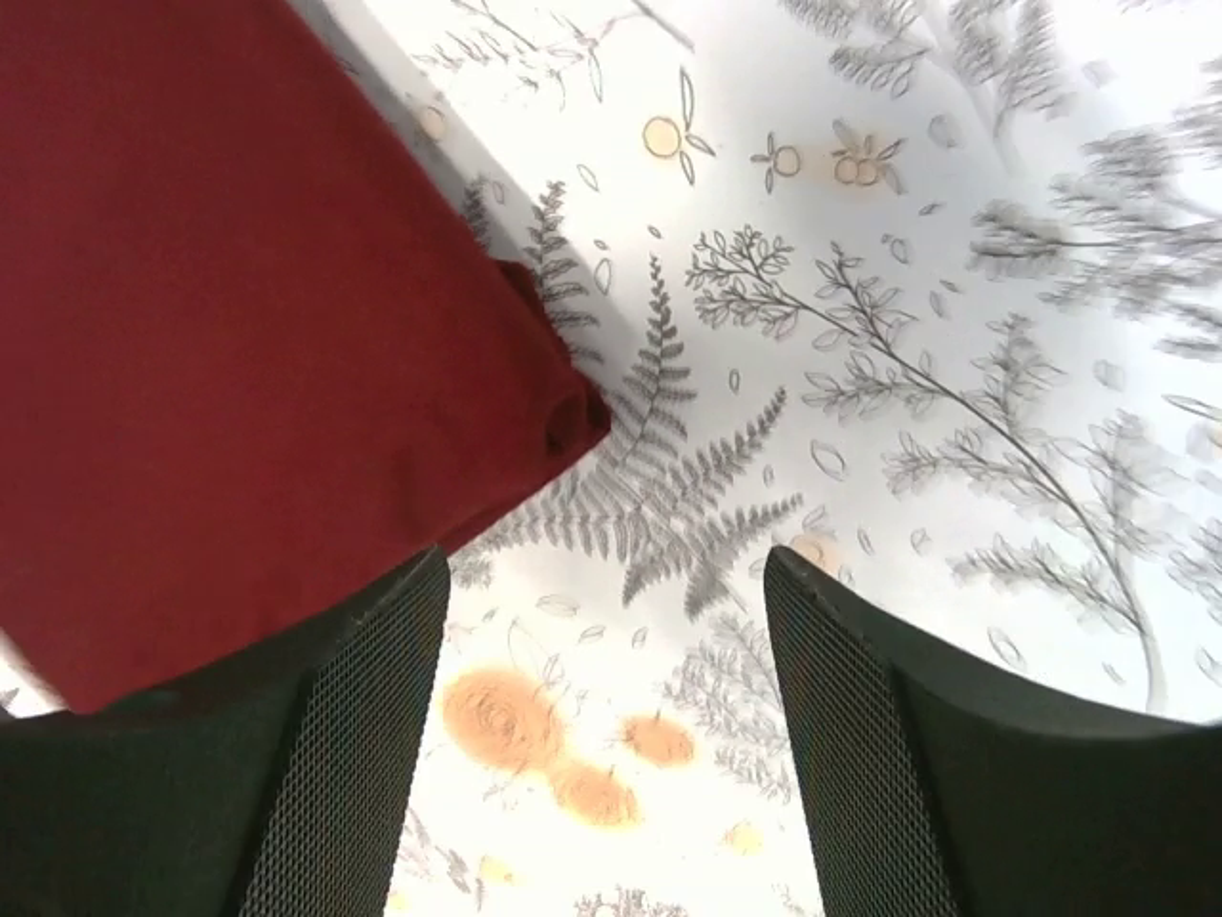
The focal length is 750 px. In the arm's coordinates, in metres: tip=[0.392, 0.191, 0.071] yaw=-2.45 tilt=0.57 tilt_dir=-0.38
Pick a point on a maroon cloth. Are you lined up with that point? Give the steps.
Maroon cloth: at (277, 383)
Where the gripper would land: (666, 468)
Gap right in the picture ≈ -0.111 m
Gap up in the picture ≈ 0.018 m
Picture right, in the arm's axes = (cos(yaw), sin(yaw)) = (cos(-2.45), sin(-2.45)) = (-0.770, -0.638)
Picture up, in the arm's axes = (-sin(yaw), cos(yaw)) = (0.638, -0.770)
Move = gap right × picture right + gap up × picture up = -0.111 × (-0.770, -0.638) + 0.018 × (0.638, -0.770) = (0.097, 0.057) m
Goal = tip + move = (0.392, 0.191) + (0.097, 0.057) = (0.489, 0.248) m
Length of the move = √(0.097² + 0.057²) = 0.113 m
Lined up (within 0.02 m)? 0.113 ≥ 0.02, so no
